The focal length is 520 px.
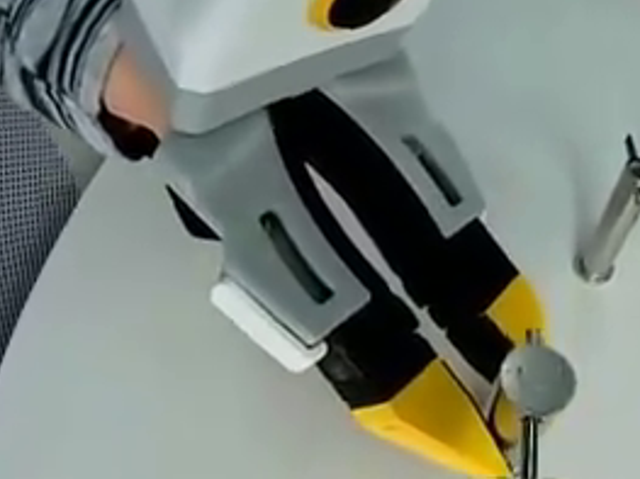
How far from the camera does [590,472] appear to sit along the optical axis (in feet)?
0.485

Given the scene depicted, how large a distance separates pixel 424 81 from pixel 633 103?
5.28 inches

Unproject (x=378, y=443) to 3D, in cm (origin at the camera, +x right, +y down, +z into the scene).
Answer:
(1.7, 7.1, 16.9)

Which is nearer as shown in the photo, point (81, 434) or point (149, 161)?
point (81, 434)

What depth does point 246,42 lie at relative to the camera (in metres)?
0.098

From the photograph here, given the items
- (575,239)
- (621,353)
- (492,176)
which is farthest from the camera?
(492,176)

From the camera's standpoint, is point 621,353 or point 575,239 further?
point 575,239

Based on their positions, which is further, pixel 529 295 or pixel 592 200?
pixel 592 200

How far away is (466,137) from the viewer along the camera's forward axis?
259 mm

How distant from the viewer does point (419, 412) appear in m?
0.121

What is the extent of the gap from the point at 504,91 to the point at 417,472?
0.223m

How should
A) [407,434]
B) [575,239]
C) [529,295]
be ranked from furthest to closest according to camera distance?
[575,239]
[529,295]
[407,434]

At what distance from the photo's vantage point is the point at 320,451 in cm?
17.0

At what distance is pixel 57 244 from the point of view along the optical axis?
0.813ft

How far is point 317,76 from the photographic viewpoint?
130 millimetres

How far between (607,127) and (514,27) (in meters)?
0.120

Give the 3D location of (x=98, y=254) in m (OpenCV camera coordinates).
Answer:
(-0.112, 0.006, 0.239)

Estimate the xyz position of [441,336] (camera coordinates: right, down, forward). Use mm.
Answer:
(45, 37, 187)

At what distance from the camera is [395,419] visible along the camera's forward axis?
0.393 ft

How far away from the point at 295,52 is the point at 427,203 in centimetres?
6.0

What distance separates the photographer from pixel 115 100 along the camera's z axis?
0.136 m

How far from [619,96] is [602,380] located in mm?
200

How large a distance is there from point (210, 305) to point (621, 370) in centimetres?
16.9
